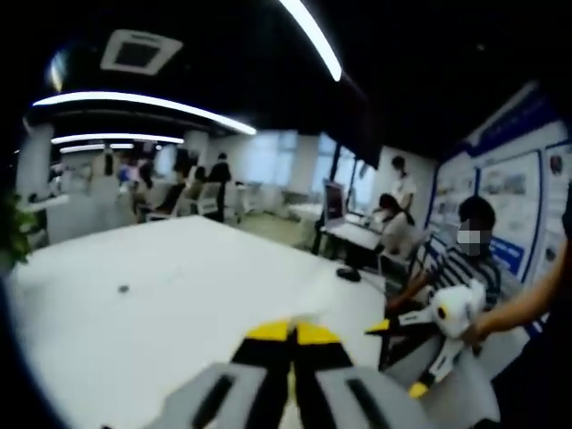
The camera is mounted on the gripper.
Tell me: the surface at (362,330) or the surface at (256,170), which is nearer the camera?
The surface at (362,330).
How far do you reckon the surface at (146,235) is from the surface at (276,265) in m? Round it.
About 0.62 m.
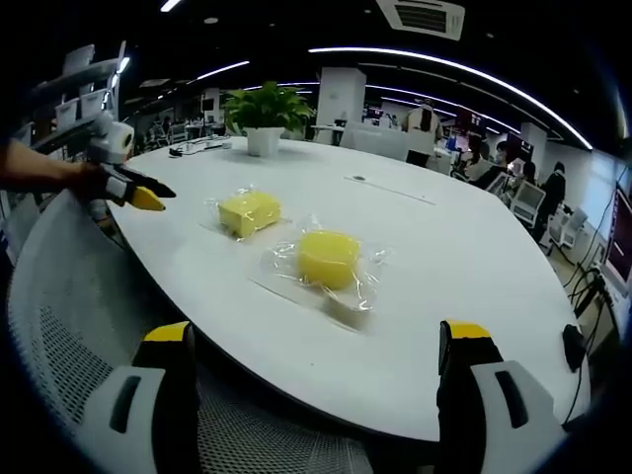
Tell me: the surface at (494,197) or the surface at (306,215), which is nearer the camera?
The surface at (306,215).
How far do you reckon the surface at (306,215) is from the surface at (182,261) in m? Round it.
About 0.24 m.
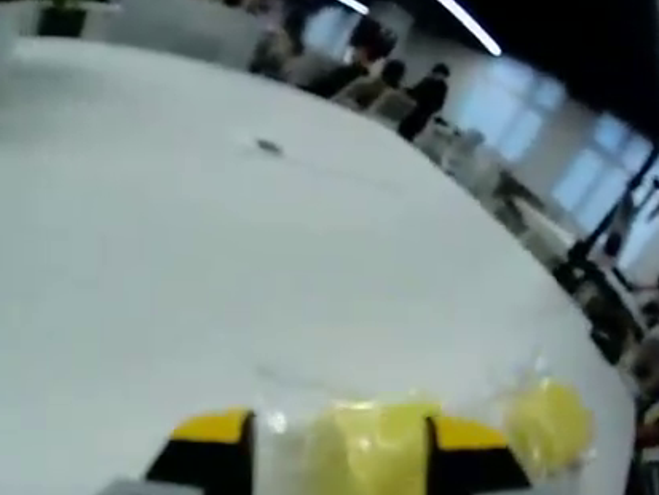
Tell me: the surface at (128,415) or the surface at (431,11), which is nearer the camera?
The surface at (128,415).
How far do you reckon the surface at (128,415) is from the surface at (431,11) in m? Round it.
About 6.31 m.
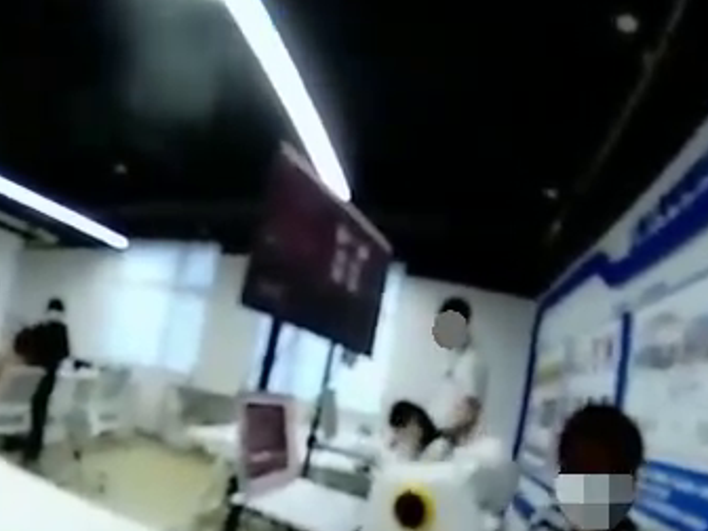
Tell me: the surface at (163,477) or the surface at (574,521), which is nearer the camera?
The surface at (574,521).
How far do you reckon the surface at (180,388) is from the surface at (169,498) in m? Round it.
About 1.76 m.
